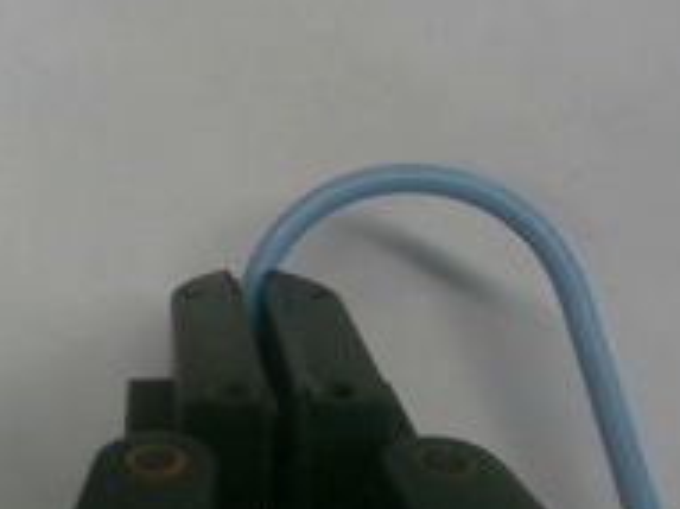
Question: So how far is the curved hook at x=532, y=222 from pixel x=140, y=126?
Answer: 62 mm

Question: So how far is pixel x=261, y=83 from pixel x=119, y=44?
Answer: 25 mm

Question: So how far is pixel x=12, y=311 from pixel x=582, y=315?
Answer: 82 mm

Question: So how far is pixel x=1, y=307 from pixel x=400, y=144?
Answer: 69 mm

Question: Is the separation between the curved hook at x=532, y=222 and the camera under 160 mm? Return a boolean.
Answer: True

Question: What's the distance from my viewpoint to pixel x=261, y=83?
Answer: 130 mm

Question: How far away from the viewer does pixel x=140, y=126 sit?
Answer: 124 mm

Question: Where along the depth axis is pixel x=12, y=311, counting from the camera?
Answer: 114 mm

